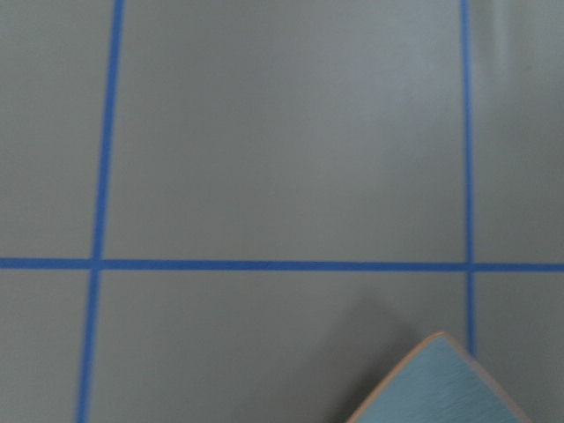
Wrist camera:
The real-world distance between pixel (426,295) and pixel (539,287) is approximately 15 cm.
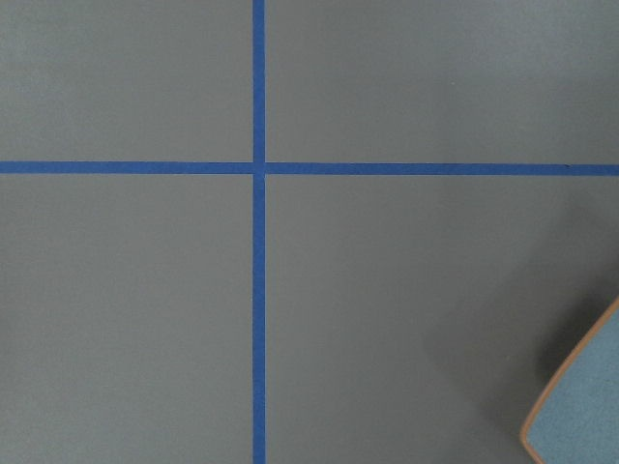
The real-world distance between pixel (356,336) and pixel (561,159) is approximately 24 cm.
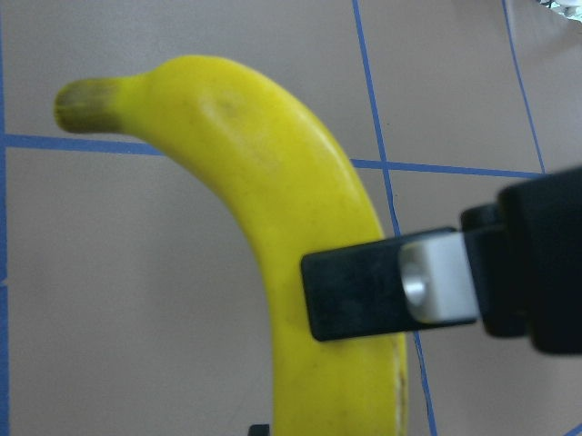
The real-world distance between pixel (448,220) and pixel (525,18) is approximately 55 cm.
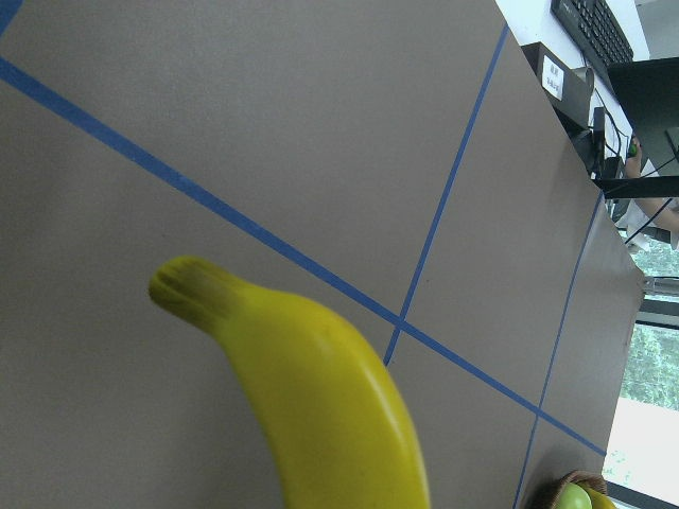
The real-world distance between pixel (331,395) and pixel (293,142) is approximately 30 cm.
